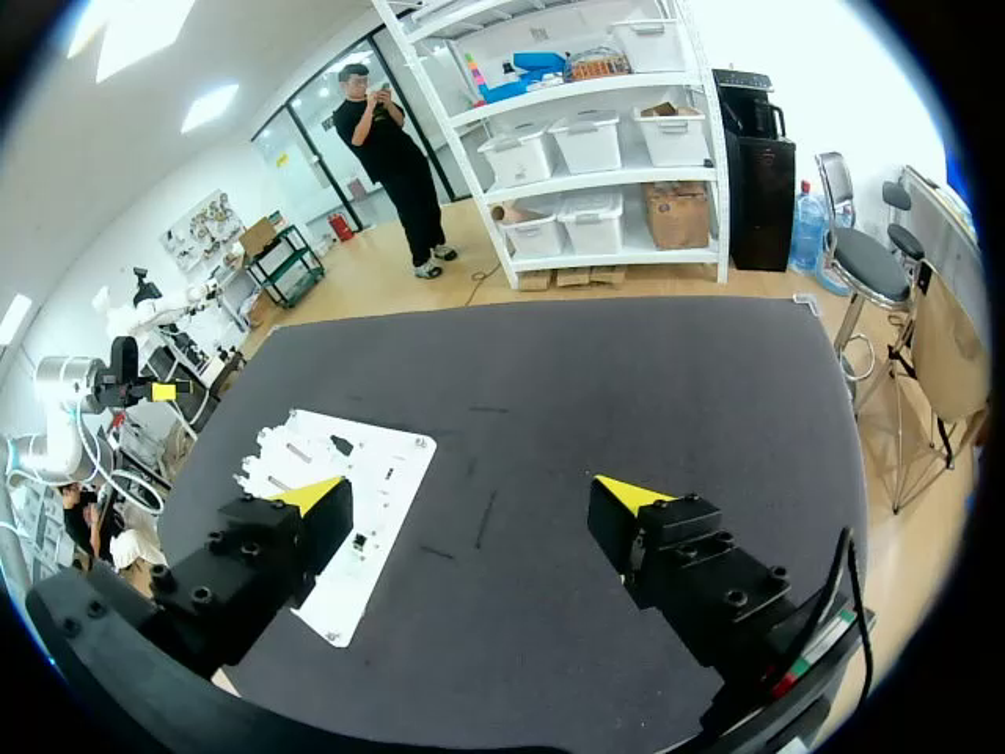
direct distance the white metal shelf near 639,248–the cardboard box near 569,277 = 381 mm
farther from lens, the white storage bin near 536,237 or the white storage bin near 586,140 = the white storage bin near 536,237
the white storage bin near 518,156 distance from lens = 1156 mm
